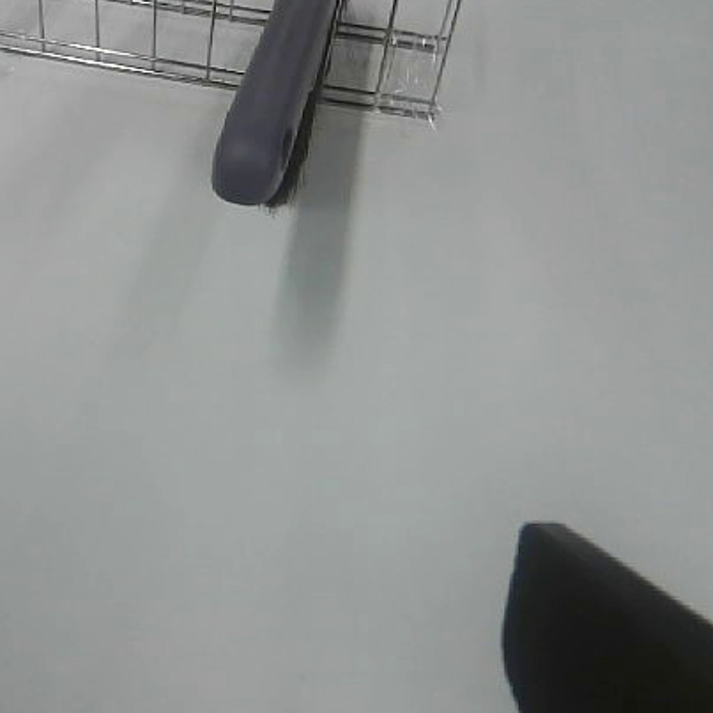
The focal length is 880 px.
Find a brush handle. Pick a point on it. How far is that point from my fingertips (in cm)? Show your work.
Where the fingertips would meet: at (228, 586), depth ~ 12.0 cm
Brush handle: at (264, 121), depth ~ 34.5 cm
Ahead = object depth - fingertip depth = 34.5 - 12.0 = 22.5 cm
Right of the fingertips ~ 1.4 cm
Down from the fingertips ~ -12.3 cm
Distance = sqrt(ahead**2 + right**2 + down**2) = sqrt(22.5**2 + 1.4**2 + (-12.3)**2) = 25.7 cm
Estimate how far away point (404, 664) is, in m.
0.345
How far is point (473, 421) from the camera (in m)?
0.420
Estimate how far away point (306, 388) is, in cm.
42.5
